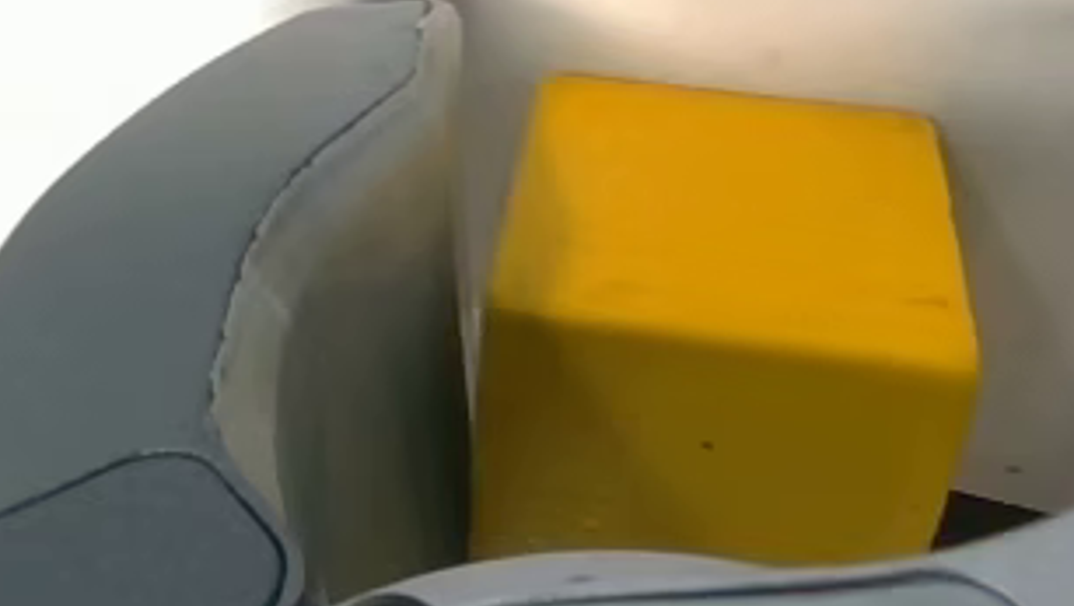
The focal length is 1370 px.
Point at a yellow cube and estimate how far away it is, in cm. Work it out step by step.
Pixel: (729, 317)
Endpoints: (486, 315), (969, 329)
Apparent size = √((969 − 486)² + (329 − 315)²) = 483 px
Real size ≈ 3.9 cm
Distance from the camera = focal length × real size ÷ apparent size = 1370 × 3.9 ÷ 483 = 11.1 cm
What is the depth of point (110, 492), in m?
0.074
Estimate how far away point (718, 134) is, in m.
0.132
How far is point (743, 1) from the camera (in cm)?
13.5
